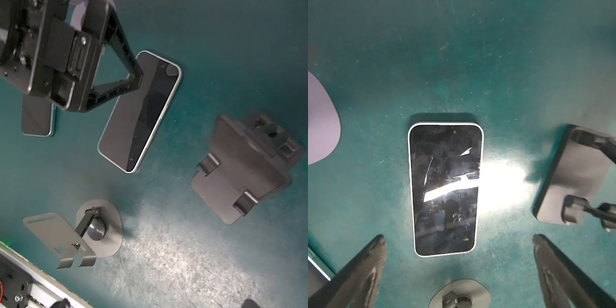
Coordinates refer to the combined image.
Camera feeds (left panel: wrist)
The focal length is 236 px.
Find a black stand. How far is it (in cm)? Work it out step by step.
Position in the image: (246, 166)
Opposite edges: (210, 137), (274, 194)
Size in pixels = sqrt((274 - 210)^2 + (194 - 137)^2) = 86 px
True size: about 6.8 cm
Depth = focal length * true size / size in pixels = 236 * 6.8 / 86 = 18.7 cm
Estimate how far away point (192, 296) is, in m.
0.303
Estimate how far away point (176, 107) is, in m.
0.312
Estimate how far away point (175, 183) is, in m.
0.312
